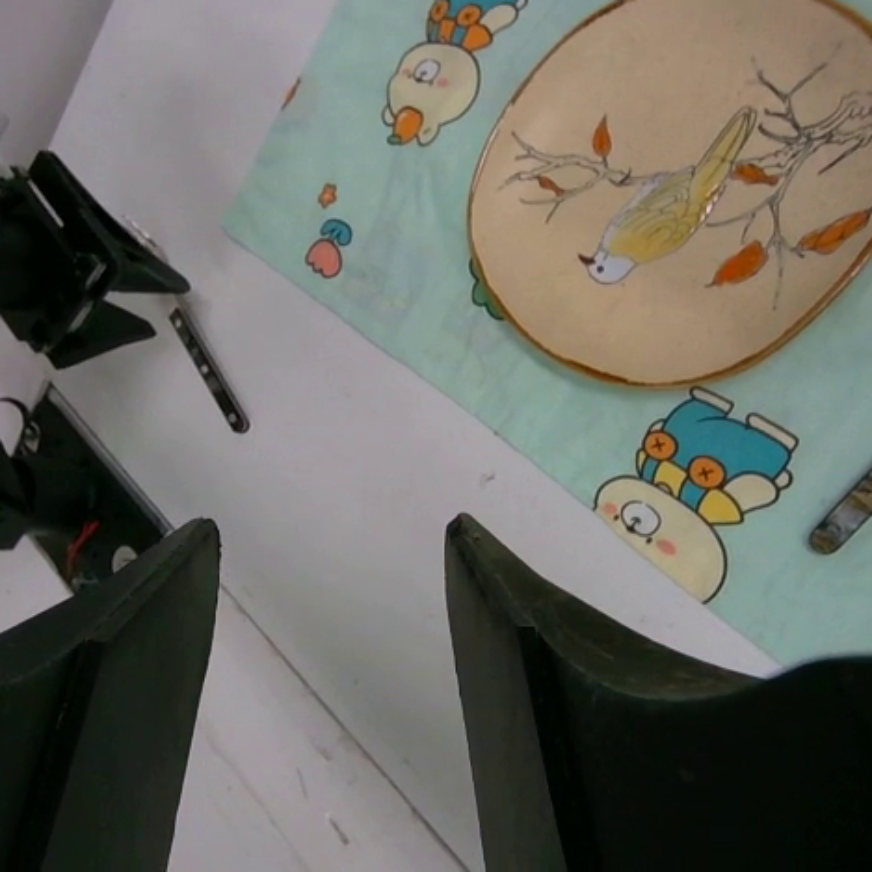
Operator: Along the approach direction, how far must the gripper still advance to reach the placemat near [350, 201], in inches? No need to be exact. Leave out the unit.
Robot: 14
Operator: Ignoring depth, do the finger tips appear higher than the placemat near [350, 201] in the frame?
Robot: no
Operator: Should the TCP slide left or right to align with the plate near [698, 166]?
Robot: right
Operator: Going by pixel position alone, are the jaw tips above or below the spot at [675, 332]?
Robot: below
